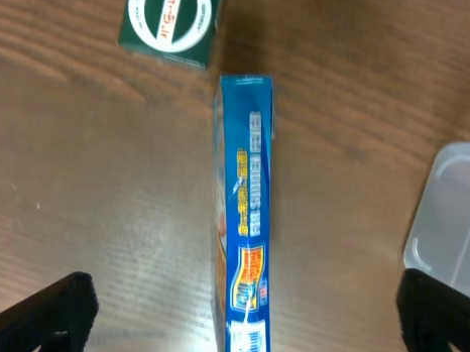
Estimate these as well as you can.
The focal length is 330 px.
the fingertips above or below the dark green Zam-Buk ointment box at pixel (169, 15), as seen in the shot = below
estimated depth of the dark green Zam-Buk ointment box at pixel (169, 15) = 22.0 centimetres
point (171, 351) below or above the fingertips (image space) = below
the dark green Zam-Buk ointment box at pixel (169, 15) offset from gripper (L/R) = left 4.6 centimetres
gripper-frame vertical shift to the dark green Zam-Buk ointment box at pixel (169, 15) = up 7.0 centimetres
